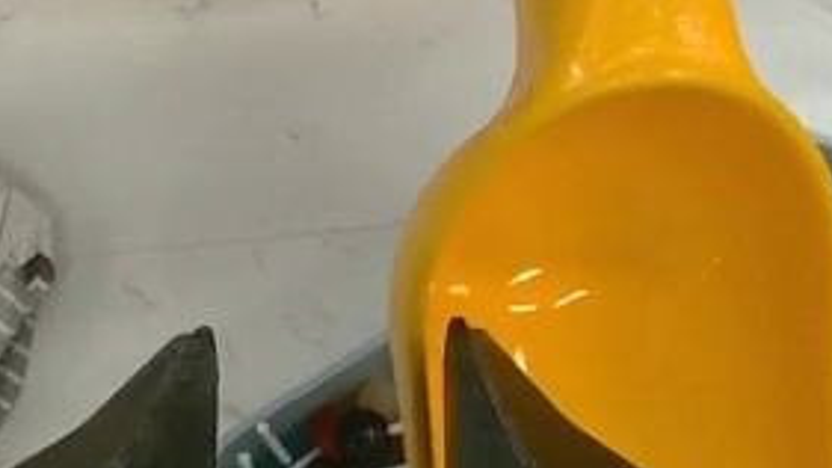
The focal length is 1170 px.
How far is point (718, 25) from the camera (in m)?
0.134
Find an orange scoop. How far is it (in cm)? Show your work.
Location: (635, 226)
Edges: (447, 165), (820, 157)
Apparent size = √((820 - 447)² + (165 - 157)²) = 373 px
Actual size ≈ 4.6 cm
Depth = focal length · actual size / apparent size = 1170 · 4.6 / 373 = 14.4 cm
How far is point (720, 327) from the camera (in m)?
0.160
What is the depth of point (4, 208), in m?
0.312
